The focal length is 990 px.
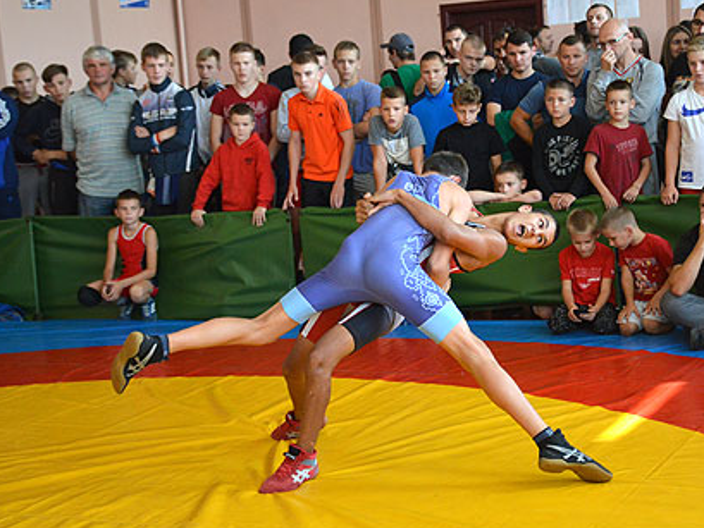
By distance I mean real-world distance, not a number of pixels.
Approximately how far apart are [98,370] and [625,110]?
12.7ft

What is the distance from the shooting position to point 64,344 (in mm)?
7424

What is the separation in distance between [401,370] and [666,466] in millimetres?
2212

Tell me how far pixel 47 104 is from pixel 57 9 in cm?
393

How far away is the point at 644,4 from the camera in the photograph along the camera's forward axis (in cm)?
1224

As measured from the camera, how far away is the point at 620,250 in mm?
6505

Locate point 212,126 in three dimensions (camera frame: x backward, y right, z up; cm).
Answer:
(-804, -113, 112)

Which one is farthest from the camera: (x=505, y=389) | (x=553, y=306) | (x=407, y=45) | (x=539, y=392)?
(x=407, y=45)

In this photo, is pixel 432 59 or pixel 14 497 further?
pixel 432 59

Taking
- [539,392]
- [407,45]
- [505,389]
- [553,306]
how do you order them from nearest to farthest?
[505,389], [539,392], [553,306], [407,45]

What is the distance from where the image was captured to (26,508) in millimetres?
4116

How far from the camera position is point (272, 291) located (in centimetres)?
785

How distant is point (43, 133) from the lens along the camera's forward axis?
8.99 m

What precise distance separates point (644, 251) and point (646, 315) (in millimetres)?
416

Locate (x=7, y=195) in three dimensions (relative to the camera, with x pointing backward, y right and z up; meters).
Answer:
(-8.83, -3.05, 0.61)

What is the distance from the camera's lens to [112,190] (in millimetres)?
8338

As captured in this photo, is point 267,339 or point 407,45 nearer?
point 267,339

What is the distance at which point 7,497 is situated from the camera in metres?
4.26

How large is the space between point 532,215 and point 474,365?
0.76 m

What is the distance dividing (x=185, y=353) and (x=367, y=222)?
3009mm

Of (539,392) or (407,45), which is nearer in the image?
(539,392)

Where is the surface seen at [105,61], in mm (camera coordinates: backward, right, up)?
(-8282, -2054, 1697)

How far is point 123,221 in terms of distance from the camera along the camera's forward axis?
26.2 feet
